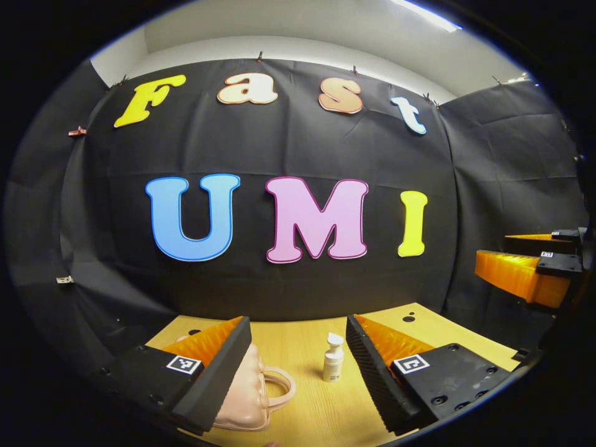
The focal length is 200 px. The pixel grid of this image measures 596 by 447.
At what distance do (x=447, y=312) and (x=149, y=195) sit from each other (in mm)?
1533

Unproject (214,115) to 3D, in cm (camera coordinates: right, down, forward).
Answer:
(-31.7, -46.4, 60.6)

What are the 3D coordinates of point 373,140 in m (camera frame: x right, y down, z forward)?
(0.302, -0.384, 0.712)

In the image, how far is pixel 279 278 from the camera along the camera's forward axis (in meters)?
0.67

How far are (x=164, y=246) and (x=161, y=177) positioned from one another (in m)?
0.27

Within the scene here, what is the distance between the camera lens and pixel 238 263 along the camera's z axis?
640mm

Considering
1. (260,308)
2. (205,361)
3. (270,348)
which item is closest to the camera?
(205,361)

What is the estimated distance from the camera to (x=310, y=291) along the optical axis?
69.3cm

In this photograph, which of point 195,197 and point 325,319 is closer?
point 195,197

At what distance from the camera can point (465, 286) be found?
72.5 centimetres

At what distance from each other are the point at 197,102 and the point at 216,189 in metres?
0.45

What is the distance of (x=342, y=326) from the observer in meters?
0.67

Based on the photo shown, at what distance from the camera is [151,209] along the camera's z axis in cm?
56.4

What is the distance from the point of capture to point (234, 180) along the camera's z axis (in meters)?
0.62

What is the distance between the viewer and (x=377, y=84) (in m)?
0.75

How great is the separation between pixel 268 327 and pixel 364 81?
1369 millimetres

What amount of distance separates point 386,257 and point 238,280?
559mm

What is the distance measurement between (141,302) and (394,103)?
1.59 meters

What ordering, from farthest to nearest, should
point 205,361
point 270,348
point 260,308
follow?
point 260,308 > point 270,348 > point 205,361

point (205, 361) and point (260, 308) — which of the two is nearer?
point (205, 361)

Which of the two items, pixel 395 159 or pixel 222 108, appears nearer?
pixel 222 108

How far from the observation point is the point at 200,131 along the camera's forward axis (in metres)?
0.60

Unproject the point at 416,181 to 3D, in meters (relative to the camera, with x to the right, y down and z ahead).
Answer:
(0.511, -0.209, 0.744)
